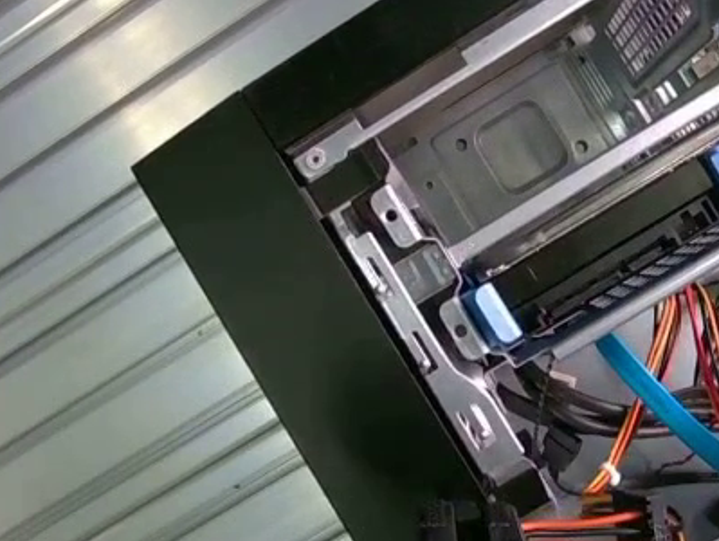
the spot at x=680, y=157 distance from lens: 187 mm.
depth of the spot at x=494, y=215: 339 mm.
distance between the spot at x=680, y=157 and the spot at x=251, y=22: 244 mm.
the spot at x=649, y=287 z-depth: 192 mm.
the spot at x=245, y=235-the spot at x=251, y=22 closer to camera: The spot at x=245, y=235.
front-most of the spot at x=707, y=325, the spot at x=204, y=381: The spot at x=707, y=325.
